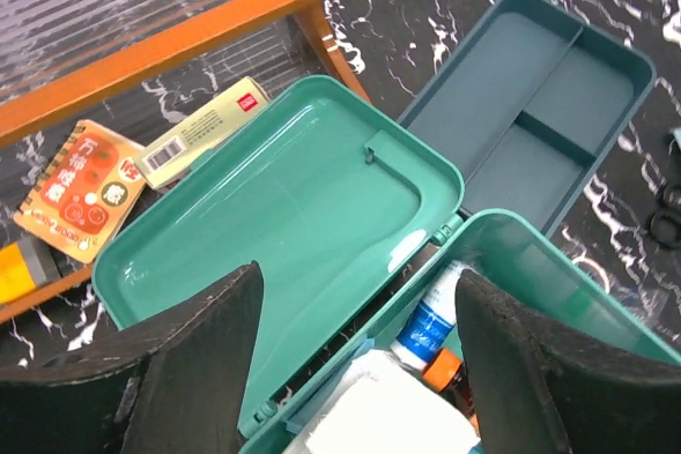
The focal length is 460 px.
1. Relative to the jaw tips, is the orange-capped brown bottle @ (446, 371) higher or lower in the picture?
Lower
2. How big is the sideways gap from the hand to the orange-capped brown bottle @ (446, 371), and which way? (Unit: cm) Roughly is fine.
6 cm right
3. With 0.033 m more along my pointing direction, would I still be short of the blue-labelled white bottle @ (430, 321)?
Yes
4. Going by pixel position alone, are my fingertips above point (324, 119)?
No
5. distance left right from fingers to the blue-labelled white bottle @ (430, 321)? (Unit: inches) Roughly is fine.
2 in right
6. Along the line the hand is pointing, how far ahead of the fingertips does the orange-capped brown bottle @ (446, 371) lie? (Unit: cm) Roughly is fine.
4 cm
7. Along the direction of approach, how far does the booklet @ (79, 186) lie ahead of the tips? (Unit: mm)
185 mm
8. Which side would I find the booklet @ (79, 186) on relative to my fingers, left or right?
Left
